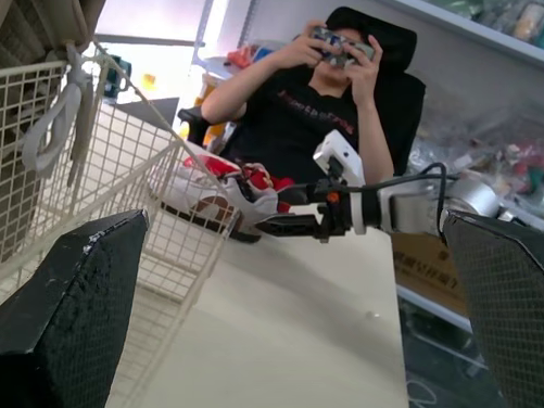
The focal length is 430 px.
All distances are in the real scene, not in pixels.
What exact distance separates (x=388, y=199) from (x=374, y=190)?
0.058ft

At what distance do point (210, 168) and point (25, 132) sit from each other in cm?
32.2

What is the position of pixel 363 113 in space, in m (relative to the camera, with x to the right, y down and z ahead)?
(0.232, -0.231, 1.085)

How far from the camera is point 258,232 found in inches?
20.39

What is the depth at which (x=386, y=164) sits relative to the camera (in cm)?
109.1

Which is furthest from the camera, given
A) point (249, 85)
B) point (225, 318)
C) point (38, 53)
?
point (249, 85)

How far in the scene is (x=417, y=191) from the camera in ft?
1.49

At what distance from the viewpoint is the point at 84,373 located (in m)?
0.07

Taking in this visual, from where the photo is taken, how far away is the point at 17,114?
22.7cm

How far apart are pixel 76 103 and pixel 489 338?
242 mm

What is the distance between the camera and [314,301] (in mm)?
472

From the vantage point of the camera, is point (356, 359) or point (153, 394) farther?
point (356, 359)

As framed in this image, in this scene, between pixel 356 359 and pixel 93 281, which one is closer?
pixel 93 281

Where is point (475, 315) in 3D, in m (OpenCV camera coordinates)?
(0.042, 0.023, 0.089)

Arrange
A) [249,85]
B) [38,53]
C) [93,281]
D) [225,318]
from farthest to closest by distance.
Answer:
[249,85], [225,318], [38,53], [93,281]

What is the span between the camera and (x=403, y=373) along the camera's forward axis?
428 mm

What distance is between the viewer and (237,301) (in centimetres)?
41.8

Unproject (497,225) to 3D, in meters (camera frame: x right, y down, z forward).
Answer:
(0.045, 0.004, 0.086)

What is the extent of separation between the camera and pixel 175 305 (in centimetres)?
37.4

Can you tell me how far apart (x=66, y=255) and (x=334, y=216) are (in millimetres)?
418

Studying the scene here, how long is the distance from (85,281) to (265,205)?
1.428 ft

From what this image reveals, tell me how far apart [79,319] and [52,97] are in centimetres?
21.9
